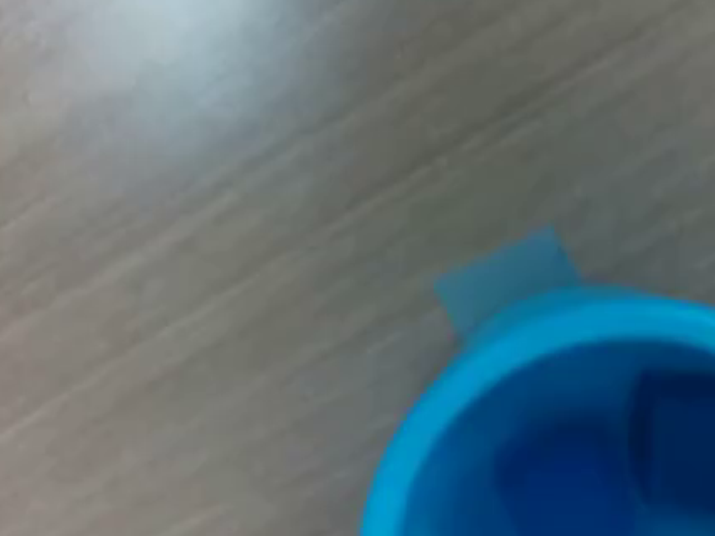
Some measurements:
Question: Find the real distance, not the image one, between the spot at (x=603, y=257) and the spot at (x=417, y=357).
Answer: 0.053 m

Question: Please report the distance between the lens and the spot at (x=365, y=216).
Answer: 0.256 m

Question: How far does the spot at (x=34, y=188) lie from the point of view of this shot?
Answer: 0.266 m

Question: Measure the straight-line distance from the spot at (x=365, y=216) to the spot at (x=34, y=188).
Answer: 0.084 m

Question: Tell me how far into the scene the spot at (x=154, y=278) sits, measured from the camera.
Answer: 0.265 m

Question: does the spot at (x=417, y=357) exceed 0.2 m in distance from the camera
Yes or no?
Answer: Yes

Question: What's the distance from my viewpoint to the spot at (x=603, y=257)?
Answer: 0.250 m

